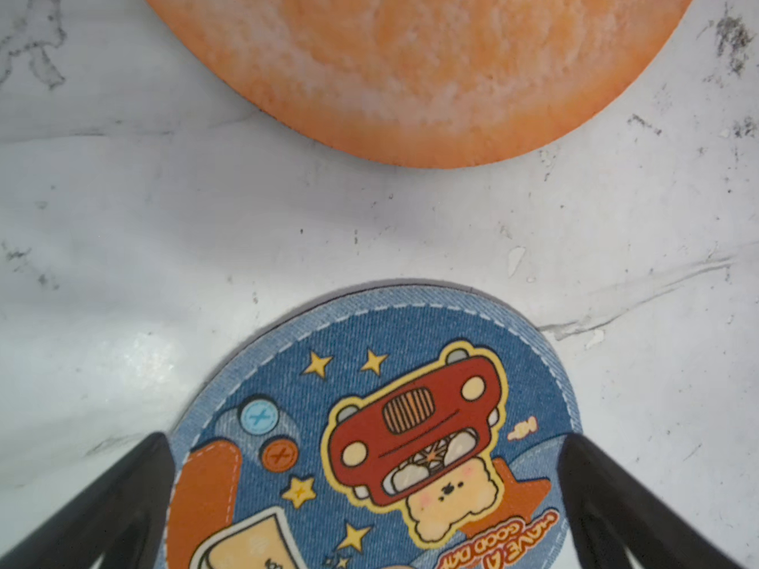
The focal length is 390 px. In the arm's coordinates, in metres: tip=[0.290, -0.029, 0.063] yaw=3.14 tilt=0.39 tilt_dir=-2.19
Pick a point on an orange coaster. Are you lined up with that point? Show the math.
Orange coaster: pixel (434, 31)
Going straight down, the gripper lands at: (346, 368)
Offset right in the image ≈ 0.028 m
Offset up in the image ≈ 0.105 m
Image right, in the arm's axes = (cos(yaw), sin(yaw)) = (cos(3.14), sin(3.14)) = (-1.000, 0.002)
Image up, in the arm's axes = (-sin(yaw), cos(yaw)) = (-0.002, -1.000)
Move = offset right * image right + offset up * image up = 0.028 * (-1.000, 0.002) + 0.105 * (-0.002, -1.000) = (-0.028, -0.105) m
New position = tip + move = (0.290, -0.029) + (-0.028, -0.105) = (0.262, -0.134) m
Length of the move = sqrt((-0.028)^2 + (-0.105)^2) = 0.109 m
Lined up (within 0.02 m)? 0.109 >= 0.02, so no
